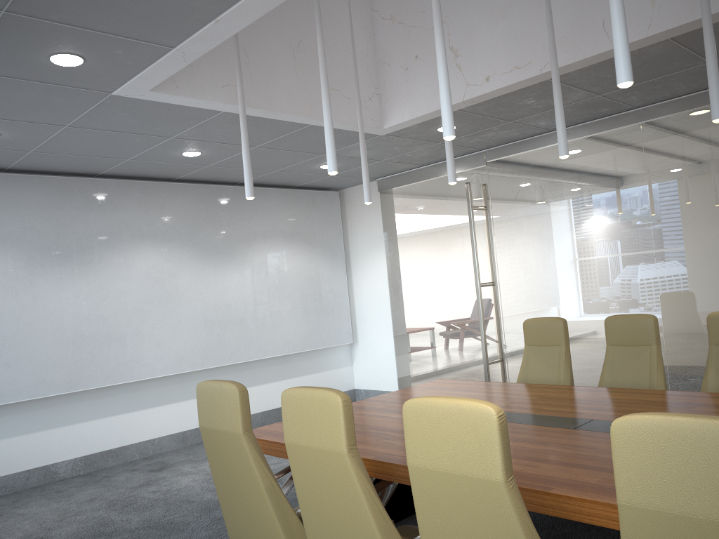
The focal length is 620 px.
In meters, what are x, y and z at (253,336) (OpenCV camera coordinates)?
(-1.49, 0.94, 8.77)

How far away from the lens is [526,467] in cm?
300

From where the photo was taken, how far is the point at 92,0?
333 cm

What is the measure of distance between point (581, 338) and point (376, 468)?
4.75m

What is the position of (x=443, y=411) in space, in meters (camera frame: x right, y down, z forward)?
(0.30, 0.51, 2.24)

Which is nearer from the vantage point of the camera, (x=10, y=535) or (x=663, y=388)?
(x=663, y=388)

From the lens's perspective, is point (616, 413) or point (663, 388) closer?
point (616, 413)

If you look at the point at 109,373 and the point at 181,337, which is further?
the point at 181,337

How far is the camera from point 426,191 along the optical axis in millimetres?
8980

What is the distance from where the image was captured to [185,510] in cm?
558

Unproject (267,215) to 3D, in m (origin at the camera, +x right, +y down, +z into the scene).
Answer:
(-1.35, -0.79, 9.12)

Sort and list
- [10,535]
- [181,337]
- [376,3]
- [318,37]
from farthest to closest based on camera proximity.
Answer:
[181,337]
[376,3]
[10,535]
[318,37]

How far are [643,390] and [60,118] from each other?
514 cm

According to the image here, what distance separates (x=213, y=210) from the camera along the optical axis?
27.9ft

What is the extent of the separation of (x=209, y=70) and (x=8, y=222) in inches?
126

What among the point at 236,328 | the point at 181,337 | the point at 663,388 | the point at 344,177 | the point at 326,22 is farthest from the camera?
the point at 344,177

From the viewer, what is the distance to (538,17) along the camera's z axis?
17.2ft

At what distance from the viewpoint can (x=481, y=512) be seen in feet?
7.15

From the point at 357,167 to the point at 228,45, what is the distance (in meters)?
3.48

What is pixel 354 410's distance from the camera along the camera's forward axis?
485 centimetres

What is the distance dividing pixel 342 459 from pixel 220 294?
610cm

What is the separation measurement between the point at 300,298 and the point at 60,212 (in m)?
3.57

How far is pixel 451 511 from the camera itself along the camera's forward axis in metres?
2.28
